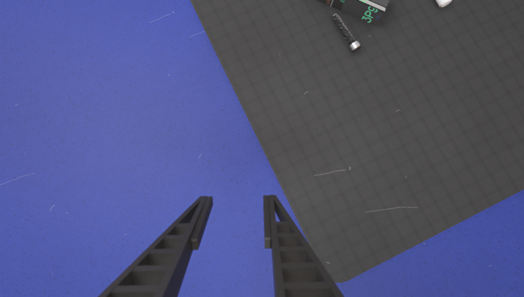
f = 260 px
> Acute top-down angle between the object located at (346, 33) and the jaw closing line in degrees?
62
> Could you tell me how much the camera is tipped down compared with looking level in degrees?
82
